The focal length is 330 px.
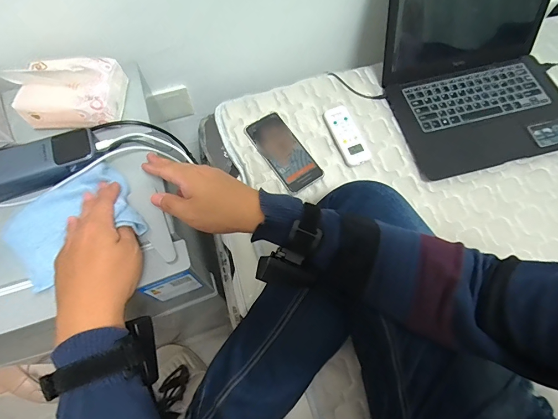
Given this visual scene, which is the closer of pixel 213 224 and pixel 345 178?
pixel 213 224

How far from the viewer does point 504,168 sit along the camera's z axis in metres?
0.64

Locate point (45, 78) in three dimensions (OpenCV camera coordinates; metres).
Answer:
(-0.315, -0.177, 0.449)

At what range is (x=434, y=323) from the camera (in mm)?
359

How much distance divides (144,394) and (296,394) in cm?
25.6

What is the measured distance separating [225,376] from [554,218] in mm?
633

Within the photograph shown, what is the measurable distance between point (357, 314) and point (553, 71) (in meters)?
0.72

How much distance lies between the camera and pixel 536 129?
25.95 inches

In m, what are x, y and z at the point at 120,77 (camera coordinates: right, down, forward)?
(-0.241, -0.201, 0.508)

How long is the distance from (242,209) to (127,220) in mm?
140

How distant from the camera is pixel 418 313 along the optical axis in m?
0.36

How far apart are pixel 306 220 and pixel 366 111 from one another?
40.4 centimetres

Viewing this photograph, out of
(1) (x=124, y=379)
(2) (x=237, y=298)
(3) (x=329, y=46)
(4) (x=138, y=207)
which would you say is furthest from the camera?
(3) (x=329, y=46)

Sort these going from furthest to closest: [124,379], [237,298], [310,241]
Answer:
[237,298] → [310,241] → [124,379]

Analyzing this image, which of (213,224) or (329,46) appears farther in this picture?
(329,46)

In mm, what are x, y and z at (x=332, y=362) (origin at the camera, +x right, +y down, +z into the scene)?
(86, 247, 536)

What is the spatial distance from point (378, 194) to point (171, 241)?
0.925 feet

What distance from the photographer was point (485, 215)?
24.05 inches

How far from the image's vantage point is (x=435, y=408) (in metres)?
0.41

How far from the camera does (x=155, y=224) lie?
424 millimetres

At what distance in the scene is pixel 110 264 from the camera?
33.5 cm

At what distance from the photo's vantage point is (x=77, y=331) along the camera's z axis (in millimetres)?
302

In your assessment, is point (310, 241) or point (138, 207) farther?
point (138, 207)
